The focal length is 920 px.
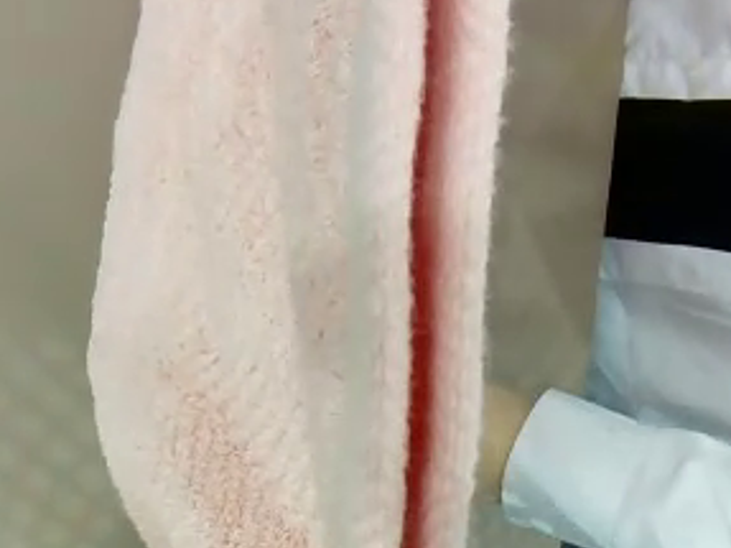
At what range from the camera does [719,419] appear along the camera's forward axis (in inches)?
20.49

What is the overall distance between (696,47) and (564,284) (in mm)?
172

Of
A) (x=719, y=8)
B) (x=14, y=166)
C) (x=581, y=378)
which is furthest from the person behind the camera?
(x=581, y=378)

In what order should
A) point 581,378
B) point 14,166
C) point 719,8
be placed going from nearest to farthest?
point 14,166 → point 719,8 → point 581,378

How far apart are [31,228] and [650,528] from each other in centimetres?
36.8

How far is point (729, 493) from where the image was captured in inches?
17.75

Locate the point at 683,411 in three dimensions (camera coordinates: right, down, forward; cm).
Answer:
(20.1, 8.2, 55.0)

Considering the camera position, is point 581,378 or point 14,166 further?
point 581,378

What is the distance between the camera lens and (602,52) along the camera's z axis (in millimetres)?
564

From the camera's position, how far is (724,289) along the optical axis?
49.2 centimetres

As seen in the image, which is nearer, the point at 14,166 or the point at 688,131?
the point at 14,166

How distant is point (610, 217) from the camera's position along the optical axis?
0.588m

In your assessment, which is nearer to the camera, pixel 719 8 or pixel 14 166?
pixel 14 166

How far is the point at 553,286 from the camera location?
1.897 feet

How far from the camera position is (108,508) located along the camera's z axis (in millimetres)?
499

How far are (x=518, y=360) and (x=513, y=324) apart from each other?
24 mm

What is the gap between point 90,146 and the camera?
46.8cm

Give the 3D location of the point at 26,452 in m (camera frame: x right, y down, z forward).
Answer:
(-0.188, 0.095, 0.478)

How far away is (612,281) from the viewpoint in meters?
0.588

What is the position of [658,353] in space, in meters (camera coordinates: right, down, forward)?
(0.184, 0.046, 0.557)

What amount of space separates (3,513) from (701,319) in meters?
0.418

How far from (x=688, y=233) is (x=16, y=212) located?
0.377 m

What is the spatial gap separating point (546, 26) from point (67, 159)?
0.957 ft
